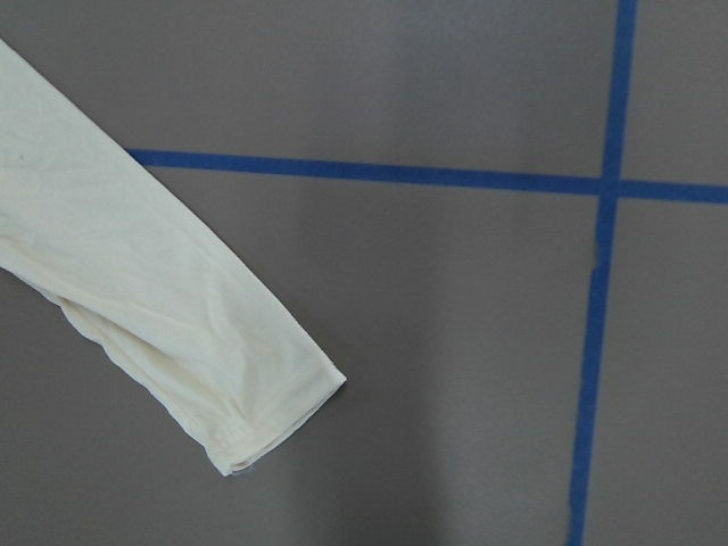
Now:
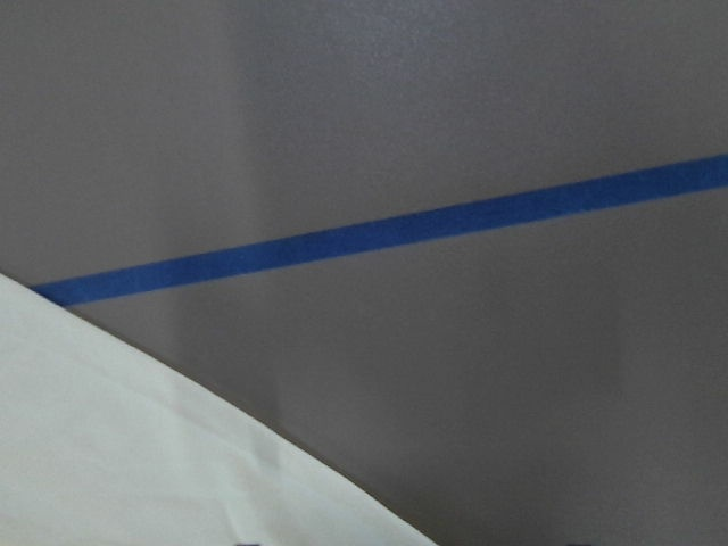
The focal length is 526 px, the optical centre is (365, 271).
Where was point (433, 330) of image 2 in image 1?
[348, 230]
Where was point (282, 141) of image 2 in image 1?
[291, 102]
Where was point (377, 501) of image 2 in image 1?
[292, 317]
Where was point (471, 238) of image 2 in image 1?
[381, 184]
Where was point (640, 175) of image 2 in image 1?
[479, 172]
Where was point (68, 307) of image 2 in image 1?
[145, 166]
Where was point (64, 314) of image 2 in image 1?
[141, 169]
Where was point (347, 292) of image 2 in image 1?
[306, 197]
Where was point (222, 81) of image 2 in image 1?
[266, 58]
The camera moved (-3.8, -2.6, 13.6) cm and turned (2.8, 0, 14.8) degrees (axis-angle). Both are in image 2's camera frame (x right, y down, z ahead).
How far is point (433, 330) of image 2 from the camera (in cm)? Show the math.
In image 1: (348, 230)
Lens distortion: small
Without the rotation = (348, 230) rotated by (-2.8, 0, -14.8) degrees = (341, 261)
Shift in x = 341 − 433 = -92 px
Pixels from centre = 341 − 365 = -24 px
Depth = (focal length × move right − pixels from centre × move ahead) / shift = (526 × (-3.8) − (-24) × 13.6) / (-92) = (-1998.8 − (-326.4)) / (-92) = -1672.4 / (-92) = 18.2 cm
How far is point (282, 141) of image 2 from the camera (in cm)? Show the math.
In image 1: (291, 102)
Lens distortion: small
Without the rotation = (291, 102) rotated by (-2.8, 0, -14.8) degrees = (255, 154)
Shift in x = 255 − 282 = -27 px
Pixels from centre = 255 − 365 = -110 px
Depth = (focal length × move right − pixels from centre × move ahead) / shift = (526 × (-3.8) − (-110) × 13.6) / (-27) = (-1998.8 − (-1496)) / (-27) = -502.8 / (-27) = 18.6 cm
